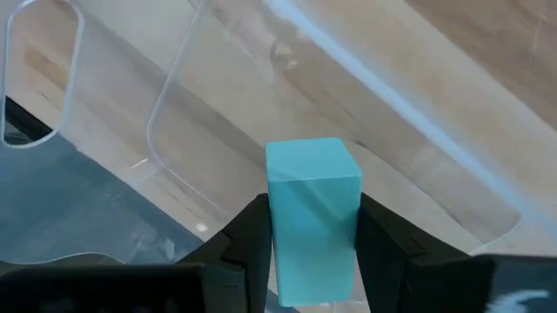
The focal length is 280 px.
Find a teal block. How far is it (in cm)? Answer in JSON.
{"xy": [314, 172], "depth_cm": 8.9}
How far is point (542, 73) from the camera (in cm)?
10.0
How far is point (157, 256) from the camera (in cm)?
22.5
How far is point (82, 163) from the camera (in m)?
0.200
